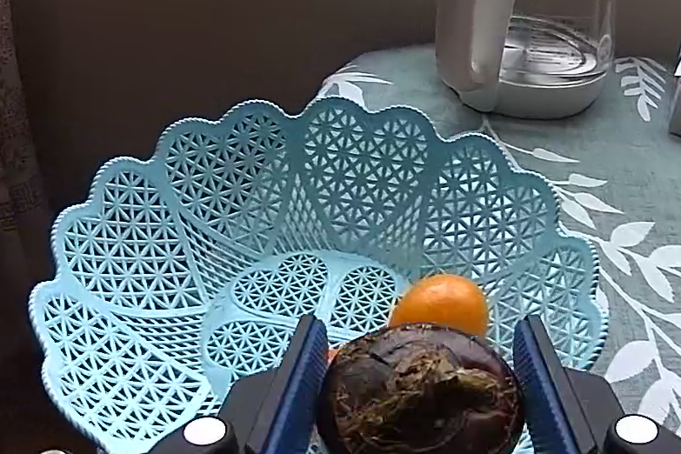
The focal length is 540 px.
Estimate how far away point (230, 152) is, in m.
0.26
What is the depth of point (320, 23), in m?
0.64
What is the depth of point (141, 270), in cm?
21.5
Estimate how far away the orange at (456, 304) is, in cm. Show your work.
Actual size: about 3.5 cm
Endpoints: (402, 296), (489, 309)
Apparent size = sqrt((489 - 402)^2 + (309 - 296)^2) = 88 px
Depth = focal length * actual size / apparent size = 540 * 3.5 / 88 = 21.5 cm
